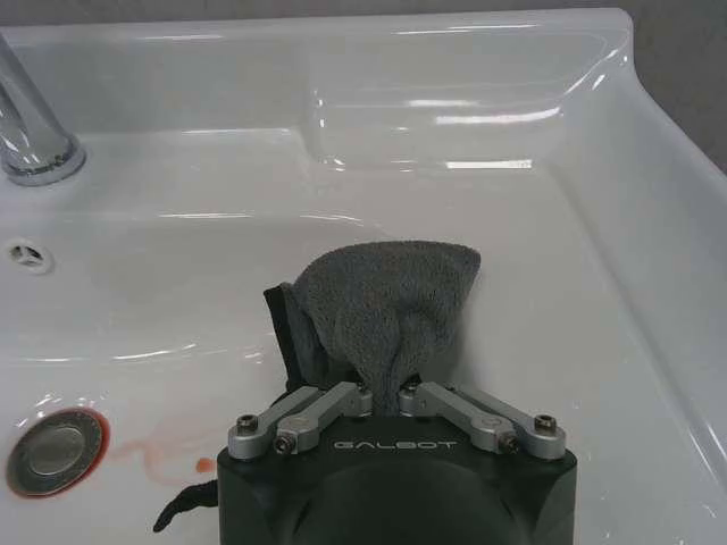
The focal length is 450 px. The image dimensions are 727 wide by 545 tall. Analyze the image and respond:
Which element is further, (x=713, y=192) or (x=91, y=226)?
(x=91, y=226)

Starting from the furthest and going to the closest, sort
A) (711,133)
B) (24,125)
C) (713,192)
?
(711,133)
(24,125)
(713,192)

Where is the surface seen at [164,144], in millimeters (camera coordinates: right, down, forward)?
(-131, -89, 294)

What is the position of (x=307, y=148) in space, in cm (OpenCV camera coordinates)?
(-3.3, -8.4, 28.7)

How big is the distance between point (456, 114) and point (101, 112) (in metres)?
0.234

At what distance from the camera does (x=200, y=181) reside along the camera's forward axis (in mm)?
277

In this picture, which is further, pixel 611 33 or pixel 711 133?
pixel 711 133

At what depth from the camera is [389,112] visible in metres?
0.277

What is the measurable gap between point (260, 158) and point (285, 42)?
7.4cm

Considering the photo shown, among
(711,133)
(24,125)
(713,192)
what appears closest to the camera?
(713,192)

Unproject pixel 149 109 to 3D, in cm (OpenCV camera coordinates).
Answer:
(-13.9, -11.1, 28.9)

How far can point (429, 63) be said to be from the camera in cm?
27.2

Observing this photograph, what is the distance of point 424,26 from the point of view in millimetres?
272

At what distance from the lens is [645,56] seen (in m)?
0.300

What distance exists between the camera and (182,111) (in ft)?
0.958

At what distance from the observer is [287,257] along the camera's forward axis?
9.90 inches

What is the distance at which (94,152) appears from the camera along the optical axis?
0.289 meters

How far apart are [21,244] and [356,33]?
9.56 inches

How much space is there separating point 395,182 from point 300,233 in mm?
66

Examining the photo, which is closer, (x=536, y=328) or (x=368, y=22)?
(x=536, y=328)

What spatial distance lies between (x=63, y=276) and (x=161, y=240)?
7.7cm

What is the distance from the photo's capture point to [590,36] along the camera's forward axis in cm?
26.2

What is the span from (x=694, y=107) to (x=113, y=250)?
424mm
